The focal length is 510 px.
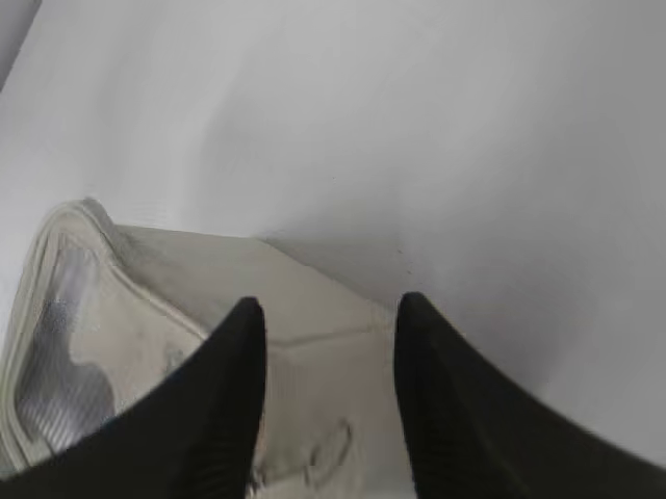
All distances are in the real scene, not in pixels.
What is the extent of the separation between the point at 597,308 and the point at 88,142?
45.6 cm

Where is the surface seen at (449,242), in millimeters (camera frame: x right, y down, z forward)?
(57, 6, 255)

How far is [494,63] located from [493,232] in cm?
8.7

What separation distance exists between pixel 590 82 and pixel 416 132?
0.09m

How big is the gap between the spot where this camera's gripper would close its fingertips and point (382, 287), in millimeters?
158

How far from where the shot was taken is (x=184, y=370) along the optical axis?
8.6 centimetres

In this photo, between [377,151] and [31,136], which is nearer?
[377,151]

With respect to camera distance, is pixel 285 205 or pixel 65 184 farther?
pixel 65 184

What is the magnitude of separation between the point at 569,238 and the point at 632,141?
47 millimetres

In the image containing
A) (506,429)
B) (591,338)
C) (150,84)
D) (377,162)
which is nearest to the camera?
(506,429)

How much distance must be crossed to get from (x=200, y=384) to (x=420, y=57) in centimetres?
24.8

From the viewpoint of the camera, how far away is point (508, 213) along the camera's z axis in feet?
0.79

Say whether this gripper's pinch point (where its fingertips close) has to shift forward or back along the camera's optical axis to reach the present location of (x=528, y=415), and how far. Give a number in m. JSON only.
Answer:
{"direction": "back", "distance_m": 0.049}

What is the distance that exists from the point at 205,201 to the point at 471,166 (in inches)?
8.07

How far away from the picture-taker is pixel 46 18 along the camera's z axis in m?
0.59

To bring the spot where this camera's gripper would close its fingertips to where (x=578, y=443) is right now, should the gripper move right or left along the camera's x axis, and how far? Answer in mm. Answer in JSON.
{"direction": "right", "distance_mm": 32}

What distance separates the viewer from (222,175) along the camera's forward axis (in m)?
0.37

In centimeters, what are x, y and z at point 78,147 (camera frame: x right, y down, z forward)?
(-24.9, -8.1, 49.9)

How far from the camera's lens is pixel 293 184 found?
0.33 meters

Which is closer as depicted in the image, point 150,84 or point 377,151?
point 377,151

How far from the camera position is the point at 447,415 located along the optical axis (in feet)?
0.25

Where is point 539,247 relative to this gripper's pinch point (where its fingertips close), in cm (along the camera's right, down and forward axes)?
(9.2, -1.8, 10.8)

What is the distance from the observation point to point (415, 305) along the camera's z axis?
0.11m

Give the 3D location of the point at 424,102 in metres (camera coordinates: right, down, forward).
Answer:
(0.049, -0.070, 0.280)

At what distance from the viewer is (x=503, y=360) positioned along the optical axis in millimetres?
230

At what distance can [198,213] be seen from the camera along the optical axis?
38.0cm

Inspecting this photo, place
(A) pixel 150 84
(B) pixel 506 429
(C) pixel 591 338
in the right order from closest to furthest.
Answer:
(B) pixel 506 429 → (C) pixel 591 338 → (A) pixel 150 84
